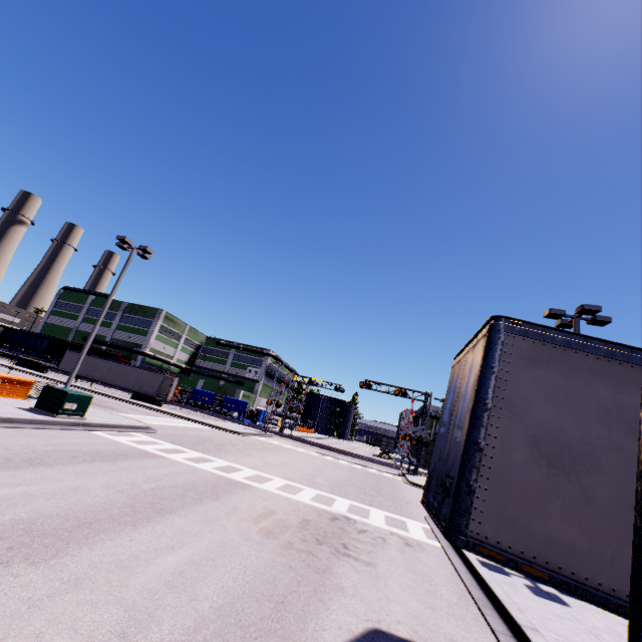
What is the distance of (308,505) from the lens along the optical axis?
1116cm

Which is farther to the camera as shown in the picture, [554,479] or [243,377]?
[243,377]

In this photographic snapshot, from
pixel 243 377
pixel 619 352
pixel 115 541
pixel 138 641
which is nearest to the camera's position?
pixel 138 641

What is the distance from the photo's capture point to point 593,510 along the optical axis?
348 centimetres

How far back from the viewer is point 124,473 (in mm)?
9195

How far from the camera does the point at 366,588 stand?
6.13 metres

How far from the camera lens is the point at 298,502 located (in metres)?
11.2

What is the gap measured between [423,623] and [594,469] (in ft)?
13.4

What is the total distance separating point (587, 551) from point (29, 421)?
16.0 meters

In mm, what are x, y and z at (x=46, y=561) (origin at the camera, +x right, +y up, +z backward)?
(-3786, -3315, -4430)

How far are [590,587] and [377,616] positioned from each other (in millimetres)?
3425

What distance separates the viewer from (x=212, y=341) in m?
72.9

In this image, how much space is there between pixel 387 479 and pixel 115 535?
23.2m

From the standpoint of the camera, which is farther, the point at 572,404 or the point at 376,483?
the point at 376,483

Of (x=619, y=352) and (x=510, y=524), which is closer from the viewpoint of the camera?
(x=510, y=524)

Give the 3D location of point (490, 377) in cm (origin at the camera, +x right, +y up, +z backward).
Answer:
(217, -73, -412)

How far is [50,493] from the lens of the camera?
21.8 ft

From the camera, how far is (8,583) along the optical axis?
3836 millimetres

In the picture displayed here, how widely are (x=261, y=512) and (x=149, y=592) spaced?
5.01 meters

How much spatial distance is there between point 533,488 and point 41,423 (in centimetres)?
1579

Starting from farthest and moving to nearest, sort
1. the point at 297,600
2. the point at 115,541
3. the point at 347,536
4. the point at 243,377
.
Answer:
1. the point at 243,377
2. the point at 347,536
3. the point at 115,541
4. the point at 297,600

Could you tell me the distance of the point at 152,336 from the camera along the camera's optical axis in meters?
57.4

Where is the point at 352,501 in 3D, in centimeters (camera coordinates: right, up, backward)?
(136, -773, -1377)
